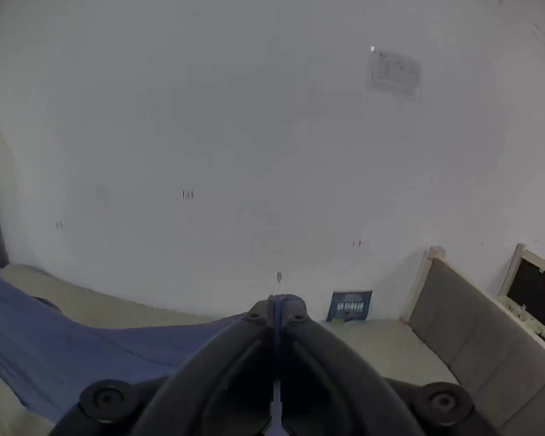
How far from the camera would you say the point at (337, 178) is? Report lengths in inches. The camera is 29.2 in from the point at (337, 178).
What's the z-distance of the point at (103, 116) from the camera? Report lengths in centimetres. About 65.7 cm.
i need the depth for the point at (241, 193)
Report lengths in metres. Roughly 0.753 m.
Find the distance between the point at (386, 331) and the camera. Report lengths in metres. 0.816 m, roughly.
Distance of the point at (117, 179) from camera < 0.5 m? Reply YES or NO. NO
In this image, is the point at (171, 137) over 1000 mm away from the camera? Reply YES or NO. NO
